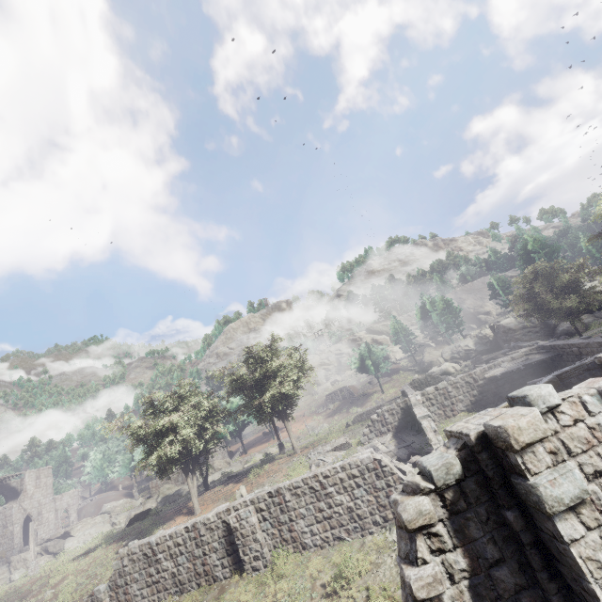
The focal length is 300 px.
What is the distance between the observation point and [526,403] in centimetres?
644

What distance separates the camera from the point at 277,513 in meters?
14.6

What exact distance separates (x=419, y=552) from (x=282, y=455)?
87.7ft

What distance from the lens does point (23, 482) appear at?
1769 inches

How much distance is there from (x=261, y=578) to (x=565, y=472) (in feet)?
47.7

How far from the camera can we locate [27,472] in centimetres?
4575

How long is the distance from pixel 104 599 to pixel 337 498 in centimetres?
1385

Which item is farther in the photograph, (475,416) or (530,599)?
(475,416)

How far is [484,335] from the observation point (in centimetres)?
4566

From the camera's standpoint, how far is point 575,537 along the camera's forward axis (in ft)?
15.4

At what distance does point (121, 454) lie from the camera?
257 feet

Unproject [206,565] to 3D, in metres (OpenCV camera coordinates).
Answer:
(-4.72, 13.23, 15.04)

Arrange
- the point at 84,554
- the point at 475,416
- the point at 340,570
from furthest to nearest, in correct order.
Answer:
the point at 84,554
the point at 340,570
the point at 475,416

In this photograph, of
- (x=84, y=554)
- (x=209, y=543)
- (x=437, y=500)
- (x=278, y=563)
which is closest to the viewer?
(x=437, y=500)

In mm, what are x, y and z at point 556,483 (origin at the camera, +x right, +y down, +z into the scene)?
(4143, 2953, 4883)

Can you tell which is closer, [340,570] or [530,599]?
[530,599]

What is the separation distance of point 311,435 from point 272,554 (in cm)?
2491

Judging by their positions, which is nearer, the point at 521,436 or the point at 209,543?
the point at 521,436

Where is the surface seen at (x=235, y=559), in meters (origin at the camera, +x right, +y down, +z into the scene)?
(-3.21, 12.67, 14.77)

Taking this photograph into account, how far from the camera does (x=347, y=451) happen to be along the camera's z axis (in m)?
22.8

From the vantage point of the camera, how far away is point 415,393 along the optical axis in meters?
22.5

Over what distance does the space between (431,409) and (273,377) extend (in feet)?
46.6

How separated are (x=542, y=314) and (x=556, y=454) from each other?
2477 centimetres
